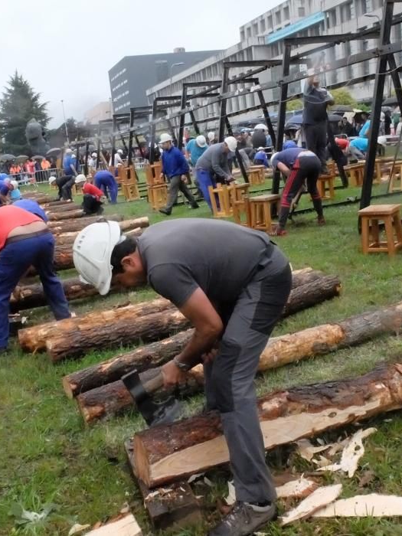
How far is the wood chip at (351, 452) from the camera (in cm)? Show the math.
Opposite edges: (375, 427), (331, 471)
Actual size: about 35.4 cm
Size in the image = sqrt((375 - 331)^2 + (471 - 427)^2) = 62 px
Focal length: about 570 px
Depth = focal length * actual size / size in the image = 570 * 35.4 / 62 = 325.5 cm
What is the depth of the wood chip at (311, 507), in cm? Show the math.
Opposite edges: (280, 522), (342, 485)
Actual size: about 36.4 cm
Size in the image = sqrt((342 - 280)^2 + (522 - 485)^2) = 72 px
Depth = focal length * actual size / size in the image = 570 * 36.4 / 72 = 288.2 cm
